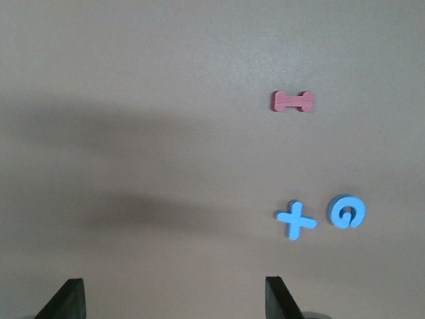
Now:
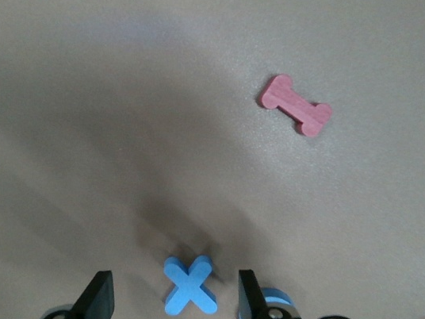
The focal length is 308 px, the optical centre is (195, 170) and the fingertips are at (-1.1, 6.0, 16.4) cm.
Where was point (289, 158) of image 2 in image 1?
[305, 126]
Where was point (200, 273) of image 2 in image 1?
[296, 209]
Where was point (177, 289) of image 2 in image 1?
[290, 224]
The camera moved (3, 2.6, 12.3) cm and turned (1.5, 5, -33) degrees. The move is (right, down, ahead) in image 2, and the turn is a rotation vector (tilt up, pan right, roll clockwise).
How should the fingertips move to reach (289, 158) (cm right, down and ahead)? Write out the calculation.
Same point in image 1: (305, 126)
Lens distortion: small
Without the rotation = (305, 126) rotated by (-1.5, -5, 33) degrees = (281, 192)
Parallax in y = 192 - 158 = 34 px
Pixels from centre = 192 - 170 = 22 px
Depth = (focal length × move down - pixels from centre × move ahead) / parallax = (308 × 2.6 - 22 × 12.3) / 34 = (800.8 - 270.6) / 34 = 530.2 / 34 = 15.6 cm
Right of the camera = (x - centre x) × depth / focal length = (289 - 195) × 15.6 / 308 = 4.8 cm
Down from the camera = (y - centre y) × depth / focal length = (158 - 170) × 15.6 / 308 = -0.6 cm
Offset = (right, down, depth) - fingertips = (4.8, -0.6, 15.6) - (-1.1, 6.0, 16.4) = (5.9, -6.6, -0.8) cm
Would closing now pinch that exact spot? no
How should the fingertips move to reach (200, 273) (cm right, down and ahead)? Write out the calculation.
Same point in image 1: (296, 209)
Lens distortion: small
Without the rotation = (296, 209) rotated by (-1.5, -5, 33) degrees = (230, 257)
Parallax in x = 230 - 200 = 30 px
Pixels from centre = 230 - 195 = 35 px
Depth = (focal length × move right - pixels from centre × move ahead) / parallax = (308 × 3 - 35 × 12.3) / 30 = (924 - 430.5) / 30 = 493.5 / 30 = 16.4 cm
Right of the camera = (x - centre x) × depth / focal length = (200 - 195) × 16.4 / 308 = 0.3 cm
Down from the camera = (y - centre y) × depth / focal length = (273 - 170) × 16.4 / 308 = 5.5 cm
Offset = (right, down, depth) - fingertips = (0.3, 5.5, 16.4) - (-1.1, 6.0, 16.4) = (1.4, -0.5, 0.0) cm
Would closing now pinch that exact spot? yes
